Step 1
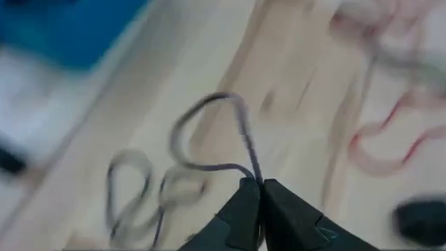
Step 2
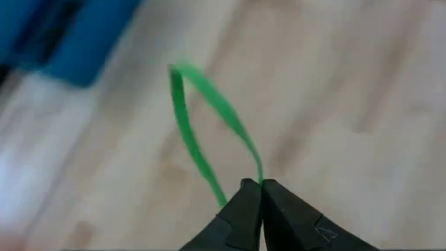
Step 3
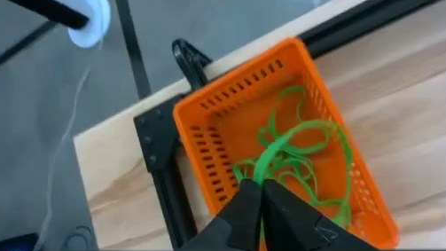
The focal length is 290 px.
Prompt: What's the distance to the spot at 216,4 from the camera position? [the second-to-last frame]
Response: roughly 12.9 inches

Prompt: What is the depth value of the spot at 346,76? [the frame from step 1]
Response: roughly 10.9 inches

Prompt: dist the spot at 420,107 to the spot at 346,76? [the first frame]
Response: roughly 2.9 inches

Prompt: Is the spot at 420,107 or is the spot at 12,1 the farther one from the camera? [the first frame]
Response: the spot at 12,1

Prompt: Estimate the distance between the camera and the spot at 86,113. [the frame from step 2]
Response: roughly 12.9 inches

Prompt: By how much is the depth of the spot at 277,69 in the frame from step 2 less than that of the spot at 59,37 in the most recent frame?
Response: 52.6 inches

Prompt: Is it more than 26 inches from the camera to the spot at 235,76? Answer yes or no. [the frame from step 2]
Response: no

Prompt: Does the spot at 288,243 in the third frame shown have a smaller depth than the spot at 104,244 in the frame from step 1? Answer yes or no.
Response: yes

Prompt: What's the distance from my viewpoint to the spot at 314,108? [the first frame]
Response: roughly 10.2 inches

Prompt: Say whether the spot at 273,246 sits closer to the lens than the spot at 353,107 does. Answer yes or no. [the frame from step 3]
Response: yes

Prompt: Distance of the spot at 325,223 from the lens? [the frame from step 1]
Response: roughly 2.7 inches

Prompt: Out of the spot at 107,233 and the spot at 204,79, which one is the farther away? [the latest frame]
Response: the spot at 107,233

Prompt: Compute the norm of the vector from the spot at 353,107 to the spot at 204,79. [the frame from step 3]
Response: roughly 5.1 inches

